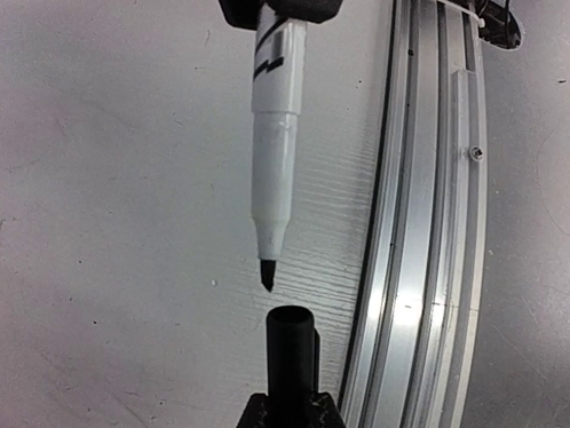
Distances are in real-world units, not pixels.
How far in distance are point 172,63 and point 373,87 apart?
15.9 cm

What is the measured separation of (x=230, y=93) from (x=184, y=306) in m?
0.15

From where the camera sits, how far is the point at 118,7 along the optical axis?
27.4 centimetres

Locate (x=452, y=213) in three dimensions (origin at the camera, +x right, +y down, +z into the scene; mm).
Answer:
(123, 0, 269)

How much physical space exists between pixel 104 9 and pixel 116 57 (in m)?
0.06

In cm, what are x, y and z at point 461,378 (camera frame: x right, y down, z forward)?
(12.3, 11.5, 23.7)

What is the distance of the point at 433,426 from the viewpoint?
0.23 metres

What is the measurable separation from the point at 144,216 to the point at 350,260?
139mm

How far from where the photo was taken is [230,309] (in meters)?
0.24

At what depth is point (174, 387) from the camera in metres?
0.22

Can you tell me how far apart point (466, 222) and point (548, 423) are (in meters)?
0.20

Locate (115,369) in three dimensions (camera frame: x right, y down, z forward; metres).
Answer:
(-0.105, 0.096, 0.213)

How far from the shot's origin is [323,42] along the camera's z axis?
300 millimetres

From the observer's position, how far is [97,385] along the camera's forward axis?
0.682 ft

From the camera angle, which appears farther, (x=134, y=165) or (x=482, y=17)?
(x=482, y=17)

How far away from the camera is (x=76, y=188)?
23.5 cm

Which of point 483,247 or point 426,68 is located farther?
point 426,68

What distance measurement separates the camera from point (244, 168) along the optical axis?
0.26 meters

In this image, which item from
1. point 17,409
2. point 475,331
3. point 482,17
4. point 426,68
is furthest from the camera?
point 482,17

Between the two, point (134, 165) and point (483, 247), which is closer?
point (134, 165)

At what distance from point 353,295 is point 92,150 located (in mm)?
203

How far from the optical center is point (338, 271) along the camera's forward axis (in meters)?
0.26

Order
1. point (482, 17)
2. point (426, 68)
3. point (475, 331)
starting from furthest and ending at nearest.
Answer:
point (482, 17)
point (426, 68)
point (475, 331)
